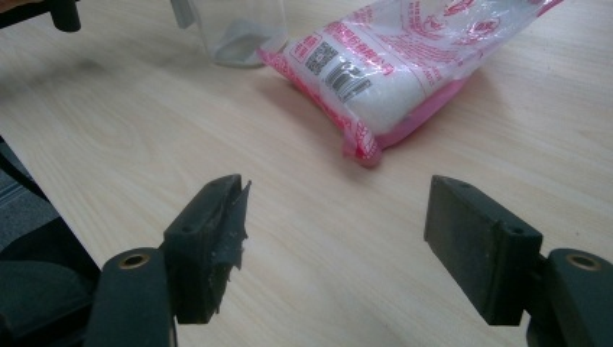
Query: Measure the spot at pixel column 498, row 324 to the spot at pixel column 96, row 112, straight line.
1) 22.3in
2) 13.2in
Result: 2) 13.2in
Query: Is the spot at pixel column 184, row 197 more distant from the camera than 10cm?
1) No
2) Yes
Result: 2) Yes
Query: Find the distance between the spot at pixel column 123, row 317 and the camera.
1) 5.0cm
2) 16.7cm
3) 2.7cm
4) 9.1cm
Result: 1) 5.0cm
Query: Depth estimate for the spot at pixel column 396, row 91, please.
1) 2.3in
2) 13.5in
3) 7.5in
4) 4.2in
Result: 3) 7.5in
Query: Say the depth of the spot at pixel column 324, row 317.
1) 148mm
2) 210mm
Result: 1) 148mm
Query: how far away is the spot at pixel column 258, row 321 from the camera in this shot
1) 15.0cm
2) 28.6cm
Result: 1) 15.0cm
